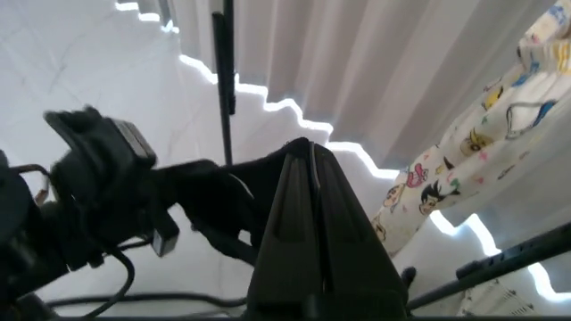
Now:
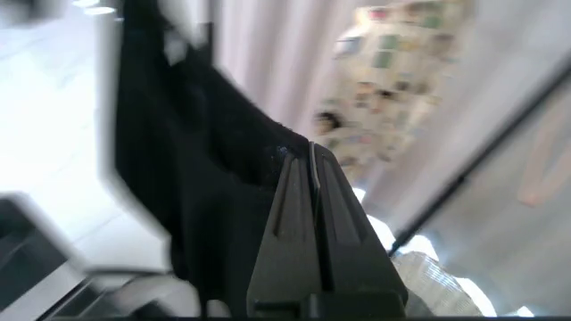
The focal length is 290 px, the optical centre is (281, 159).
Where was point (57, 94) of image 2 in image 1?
[53, 90]
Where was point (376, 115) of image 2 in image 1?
[465, 137]
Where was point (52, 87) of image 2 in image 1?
[46, 83]
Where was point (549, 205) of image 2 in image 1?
out of view
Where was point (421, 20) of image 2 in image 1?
out of view
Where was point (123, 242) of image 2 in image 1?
[146, 261]
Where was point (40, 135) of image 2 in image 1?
[41, 142]
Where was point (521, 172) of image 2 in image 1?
out of view
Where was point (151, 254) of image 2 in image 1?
[177, 273]
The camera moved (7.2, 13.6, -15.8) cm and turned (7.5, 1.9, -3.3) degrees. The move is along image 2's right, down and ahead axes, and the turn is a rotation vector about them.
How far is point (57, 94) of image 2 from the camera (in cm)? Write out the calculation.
Match in image 1: (53, 90)
Lens distortion: small
Without the rotation = (53, 90) rotated by (-7.5, -1.9, 3.3) degrees = (46, 115)
Disparity in y = 115 − 94 = 21 px
Pixels from centre = 115 − 159 = -44 px
Depth = (focal length × move down − pixels from centre × move ahead) / disparity = (290 × 13.6 − (-44) × (-15.8)) / 21 = (3944 − 695.2) / 21 = 3248.8 / 21 = 154.7 cm
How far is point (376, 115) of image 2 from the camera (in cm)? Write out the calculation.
Match in image 1: (465, 137)
Lens distortion: small
Without the rotation = (465, 137) rotated by (-7.5, -1.9, 3.3) degrees = (452, 185)
Disparity in x = 452 − 376 = 76 px
Pixels from centre = 452 − 281 = 171 px
Depth = (focal length × move right − pixels from centre × move ahead) / disparity = (290 × 7.2 − 171 × (-15.8)) / 76 = (2088 − (-2701.8)) / 76 = 4789.8 / 76 = 63.0 cm
